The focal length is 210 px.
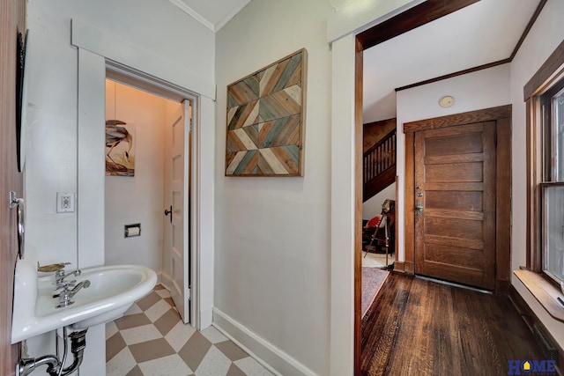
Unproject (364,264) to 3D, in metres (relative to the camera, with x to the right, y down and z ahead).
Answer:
(1.30, 1.21, 3.38)

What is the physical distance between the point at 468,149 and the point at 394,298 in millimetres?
1953

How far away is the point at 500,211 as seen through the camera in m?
2.36

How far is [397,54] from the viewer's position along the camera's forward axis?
2312 mm

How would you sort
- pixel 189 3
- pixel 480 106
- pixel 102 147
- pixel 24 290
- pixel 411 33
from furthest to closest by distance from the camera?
pixel 480 106 > pixel 411 33 > pixel 189 3 > pixel 102 147 > pixel 24 290

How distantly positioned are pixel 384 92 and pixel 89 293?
3849 mm

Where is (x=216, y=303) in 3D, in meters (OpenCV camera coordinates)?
(-0.58, 1.01, 1.89)

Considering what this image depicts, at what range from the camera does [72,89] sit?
1.21m

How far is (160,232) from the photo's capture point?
2.77 metres

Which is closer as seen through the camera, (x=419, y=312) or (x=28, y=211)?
(x=28, y=211)

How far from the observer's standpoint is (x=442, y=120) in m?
2.68

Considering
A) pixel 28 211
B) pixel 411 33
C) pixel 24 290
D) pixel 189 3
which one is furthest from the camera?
pixel 411 33

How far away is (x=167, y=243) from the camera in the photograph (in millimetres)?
2578

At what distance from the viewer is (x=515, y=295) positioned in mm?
2152

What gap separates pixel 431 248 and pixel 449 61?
7.31 ft

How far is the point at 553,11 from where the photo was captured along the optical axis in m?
1.46

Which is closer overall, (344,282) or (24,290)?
(24,290)

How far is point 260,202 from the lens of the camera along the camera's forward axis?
154 cm

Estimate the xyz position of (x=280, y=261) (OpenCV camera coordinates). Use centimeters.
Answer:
(-1, 49, 142)

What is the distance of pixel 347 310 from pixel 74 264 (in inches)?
59.6

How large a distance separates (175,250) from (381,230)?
366 cm

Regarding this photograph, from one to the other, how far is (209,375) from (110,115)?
2617mm

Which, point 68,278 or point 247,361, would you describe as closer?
point 68,278
